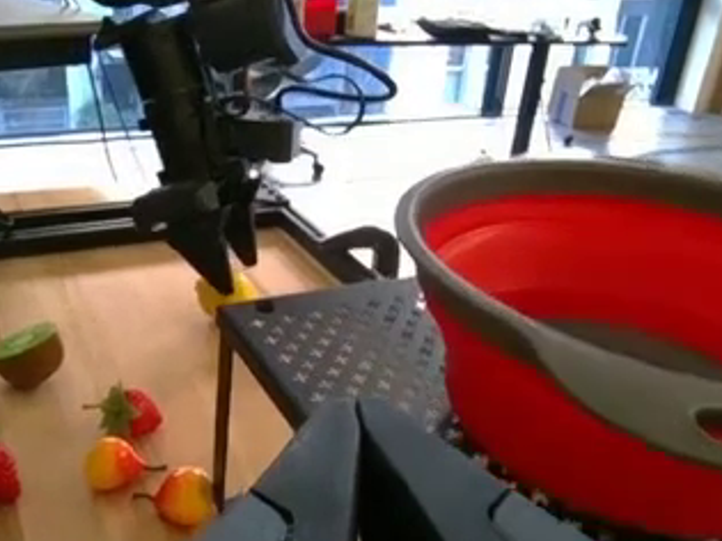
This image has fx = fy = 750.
Q1. Is the width of the halved kiwi near [28, 354] larger than 3 cm?
A1. Yes

Q2. which direction does the halved kiwi near [28, 354] have to move sideways to be centered in the pic?
A2. Right

